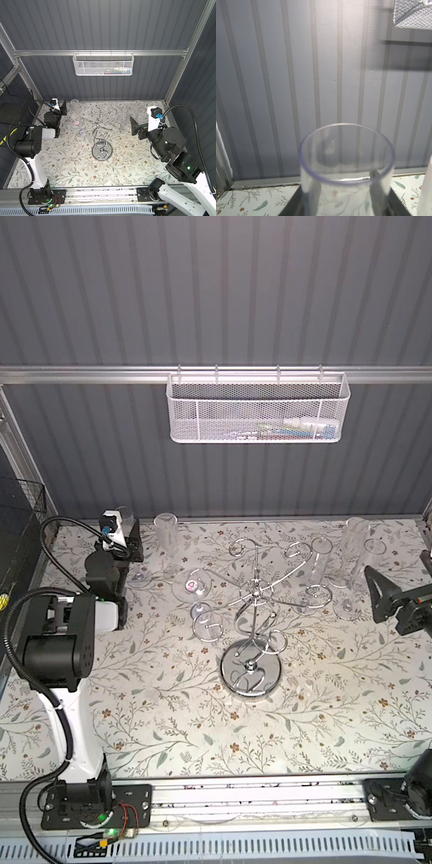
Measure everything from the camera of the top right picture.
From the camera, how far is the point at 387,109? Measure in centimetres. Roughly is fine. 31 centimetres.
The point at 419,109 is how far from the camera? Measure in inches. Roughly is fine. 12 inches.
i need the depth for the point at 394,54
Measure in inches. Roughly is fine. 11 inches.
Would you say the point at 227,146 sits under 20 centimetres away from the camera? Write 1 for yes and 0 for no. 0
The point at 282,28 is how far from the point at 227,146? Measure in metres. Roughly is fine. 0.32 metres.
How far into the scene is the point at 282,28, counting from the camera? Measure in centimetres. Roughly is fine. 27 centimetres.
